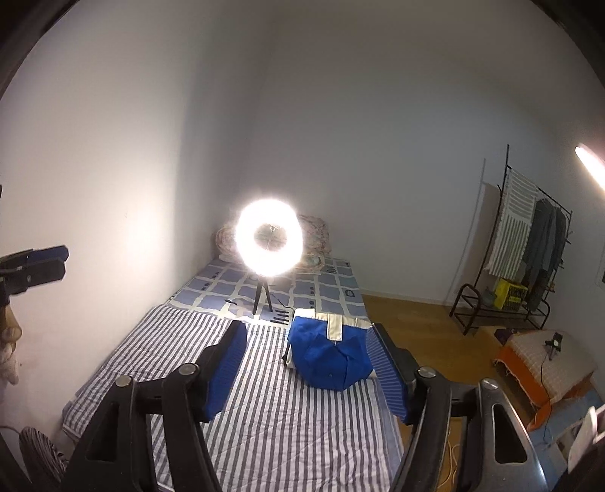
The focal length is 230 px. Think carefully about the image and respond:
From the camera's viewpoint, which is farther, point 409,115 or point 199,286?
point 409,115

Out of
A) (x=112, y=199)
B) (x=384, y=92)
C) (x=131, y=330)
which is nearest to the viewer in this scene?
(x=112, y=199)

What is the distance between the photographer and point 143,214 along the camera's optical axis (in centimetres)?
71.7

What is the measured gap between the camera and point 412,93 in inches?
55.78

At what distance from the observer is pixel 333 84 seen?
1449mm

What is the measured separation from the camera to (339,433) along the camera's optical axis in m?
0.488

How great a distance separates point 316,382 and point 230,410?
26.9 cm

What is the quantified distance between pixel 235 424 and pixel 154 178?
875 millimetres

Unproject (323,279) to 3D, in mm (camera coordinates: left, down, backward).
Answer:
(-117, 117, -1422)

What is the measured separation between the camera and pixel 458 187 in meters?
1.640

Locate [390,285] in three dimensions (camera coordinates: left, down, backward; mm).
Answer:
(-770, 225, -1987)

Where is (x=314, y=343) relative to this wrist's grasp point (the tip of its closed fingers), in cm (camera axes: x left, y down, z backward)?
(-3.2, 22.1, -57.3)

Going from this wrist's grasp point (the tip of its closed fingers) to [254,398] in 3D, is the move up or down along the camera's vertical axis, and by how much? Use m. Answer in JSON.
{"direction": "down", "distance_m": 0.351}

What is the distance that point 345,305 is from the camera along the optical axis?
3.833 feet

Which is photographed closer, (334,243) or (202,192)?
(202,192)

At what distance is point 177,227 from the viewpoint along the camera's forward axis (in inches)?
39.49

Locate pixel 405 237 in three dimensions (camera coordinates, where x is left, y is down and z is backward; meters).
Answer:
(-0.852, -0.194, -1.835)

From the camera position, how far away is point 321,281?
4.606 feet

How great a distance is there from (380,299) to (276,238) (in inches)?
51.40

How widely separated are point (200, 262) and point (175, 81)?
1.037m

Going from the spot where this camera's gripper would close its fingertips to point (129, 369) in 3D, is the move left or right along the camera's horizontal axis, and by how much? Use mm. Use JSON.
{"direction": "left", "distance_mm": 553}

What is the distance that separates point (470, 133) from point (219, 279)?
7.620 ft

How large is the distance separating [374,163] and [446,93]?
3.424 ft

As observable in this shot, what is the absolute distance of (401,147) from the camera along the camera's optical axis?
1.589 meters

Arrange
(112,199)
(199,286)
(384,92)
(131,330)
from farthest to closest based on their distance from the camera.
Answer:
(384,92) > (199,286) > (131,330) > (112,199)

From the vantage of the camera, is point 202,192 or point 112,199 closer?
point 112,199

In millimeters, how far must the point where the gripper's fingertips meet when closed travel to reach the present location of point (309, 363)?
589
